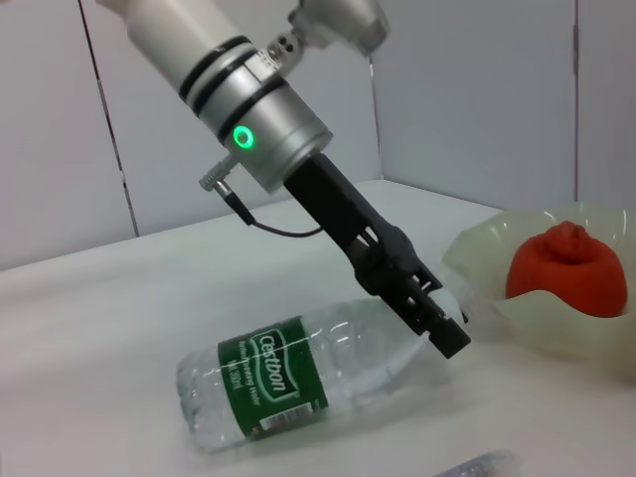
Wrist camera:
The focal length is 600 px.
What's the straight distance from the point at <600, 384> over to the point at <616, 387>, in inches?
0.4 inches
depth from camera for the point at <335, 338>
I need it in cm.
36.7 centimeters
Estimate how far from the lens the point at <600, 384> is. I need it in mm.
386 millimeters
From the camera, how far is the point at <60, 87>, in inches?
29.9 inches
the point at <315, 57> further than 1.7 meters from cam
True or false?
false
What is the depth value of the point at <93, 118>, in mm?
786 millimeters
